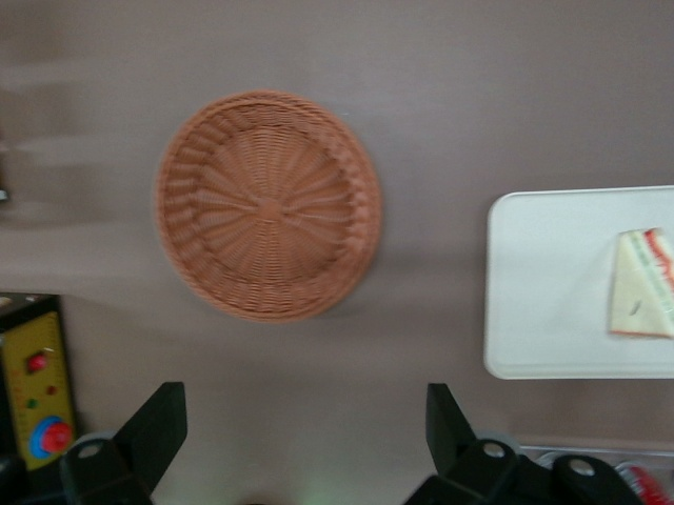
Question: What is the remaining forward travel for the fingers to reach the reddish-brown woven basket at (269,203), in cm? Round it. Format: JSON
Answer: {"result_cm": 41}

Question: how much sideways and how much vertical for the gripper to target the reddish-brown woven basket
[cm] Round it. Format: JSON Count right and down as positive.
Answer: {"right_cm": -8, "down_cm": -6}

